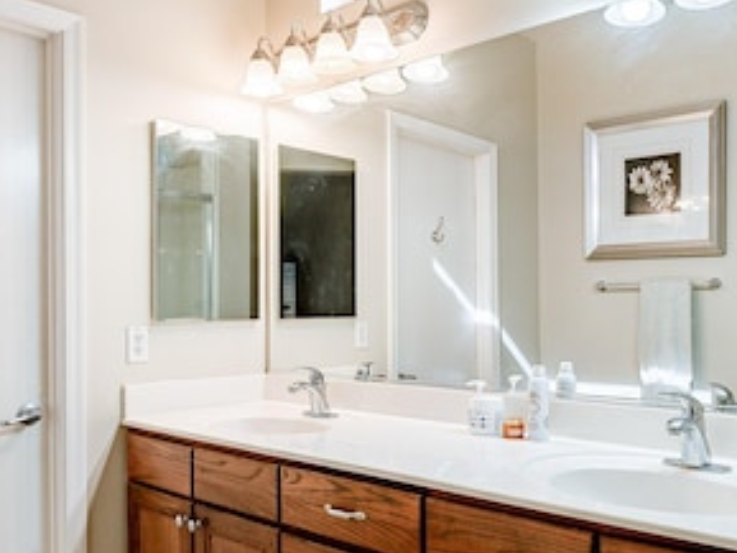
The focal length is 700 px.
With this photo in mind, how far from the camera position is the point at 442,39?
2.19m

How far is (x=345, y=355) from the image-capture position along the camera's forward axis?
2.45m

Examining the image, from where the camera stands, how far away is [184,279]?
243 cm

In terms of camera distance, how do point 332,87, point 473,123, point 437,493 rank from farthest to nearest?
point 332,87 > point 473,123 > point 437,493

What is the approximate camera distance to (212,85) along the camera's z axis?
8.44 ft

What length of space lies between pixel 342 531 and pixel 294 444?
0.29m

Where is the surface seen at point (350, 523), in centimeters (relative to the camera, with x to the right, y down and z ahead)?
(-3, 55, 155)

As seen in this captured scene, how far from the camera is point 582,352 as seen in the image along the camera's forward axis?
1.80m

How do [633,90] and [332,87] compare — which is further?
[332,87]

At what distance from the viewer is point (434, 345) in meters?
2.17

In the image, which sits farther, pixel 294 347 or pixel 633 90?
pixel 294 347

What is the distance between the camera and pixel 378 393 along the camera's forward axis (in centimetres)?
230

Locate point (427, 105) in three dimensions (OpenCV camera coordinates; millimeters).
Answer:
(198, -537, 2241)

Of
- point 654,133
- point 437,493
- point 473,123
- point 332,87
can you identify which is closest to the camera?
point 437,493

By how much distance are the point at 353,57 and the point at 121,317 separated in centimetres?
112

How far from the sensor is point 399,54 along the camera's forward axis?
2320 millimetres

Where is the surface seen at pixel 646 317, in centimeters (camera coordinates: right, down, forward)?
(70, 10, 168)

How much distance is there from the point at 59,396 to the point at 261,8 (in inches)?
62.2

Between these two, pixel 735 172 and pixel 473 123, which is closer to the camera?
pixel 735 172

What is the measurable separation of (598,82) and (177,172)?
1.39 meters

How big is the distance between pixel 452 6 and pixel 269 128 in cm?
88

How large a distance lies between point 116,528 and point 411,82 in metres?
1.70

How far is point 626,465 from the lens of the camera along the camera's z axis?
59.0 inches
